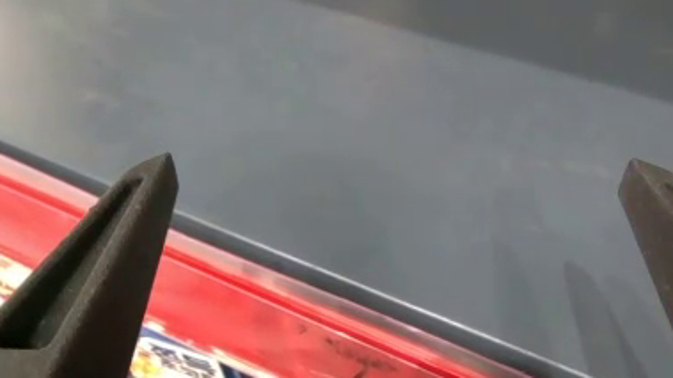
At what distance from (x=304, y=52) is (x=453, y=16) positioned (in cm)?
7.6

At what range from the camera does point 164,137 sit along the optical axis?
22.6 cm

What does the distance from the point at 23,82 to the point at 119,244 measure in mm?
188

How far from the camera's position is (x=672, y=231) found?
10.2 centimetres

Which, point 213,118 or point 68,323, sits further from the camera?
point 213,118

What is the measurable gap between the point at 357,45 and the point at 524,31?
0.082 m

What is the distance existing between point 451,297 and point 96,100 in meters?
0.163

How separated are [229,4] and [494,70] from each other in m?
0.132

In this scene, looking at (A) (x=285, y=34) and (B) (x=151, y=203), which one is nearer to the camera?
(B) (x=151, y=203)

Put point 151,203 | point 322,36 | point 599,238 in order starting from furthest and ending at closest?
1. point 322,36
2. point 599,238
3. point 151,203

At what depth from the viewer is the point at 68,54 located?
0.847 ft

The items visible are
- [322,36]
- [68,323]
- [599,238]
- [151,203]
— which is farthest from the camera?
[322,36]

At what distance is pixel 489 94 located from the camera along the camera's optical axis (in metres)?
0.245

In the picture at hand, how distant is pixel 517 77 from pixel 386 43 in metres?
0.061

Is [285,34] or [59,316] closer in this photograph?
[59,316]

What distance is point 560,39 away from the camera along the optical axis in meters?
0.270

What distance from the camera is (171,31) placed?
27.1 centimetres

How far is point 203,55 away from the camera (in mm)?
260

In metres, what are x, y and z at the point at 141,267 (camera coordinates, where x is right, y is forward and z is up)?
(-0.034, 0.104, -0.014)

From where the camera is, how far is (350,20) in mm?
278

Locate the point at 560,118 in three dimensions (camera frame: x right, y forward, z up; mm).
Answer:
(93, 236, 29)

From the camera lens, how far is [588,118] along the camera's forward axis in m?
0.236

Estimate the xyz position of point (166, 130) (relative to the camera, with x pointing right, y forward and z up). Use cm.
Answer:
(-6.6, 23.0, 2.3)
